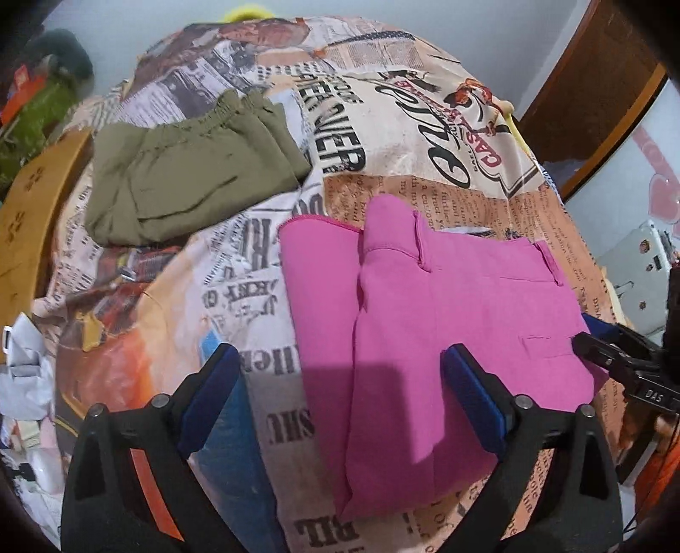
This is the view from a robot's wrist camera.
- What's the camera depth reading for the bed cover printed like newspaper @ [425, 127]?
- 26.2 centimetres
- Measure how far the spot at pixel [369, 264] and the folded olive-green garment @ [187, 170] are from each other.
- 23.1 centimetres
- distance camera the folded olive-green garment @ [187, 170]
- 23.1 centimetres
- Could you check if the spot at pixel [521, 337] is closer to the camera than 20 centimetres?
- yes
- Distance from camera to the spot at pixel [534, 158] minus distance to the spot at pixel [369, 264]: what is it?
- 23.6 centimetres
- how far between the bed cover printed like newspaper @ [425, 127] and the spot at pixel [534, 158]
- 30.8 centimetres
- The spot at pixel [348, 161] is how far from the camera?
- 21.7 centimetres
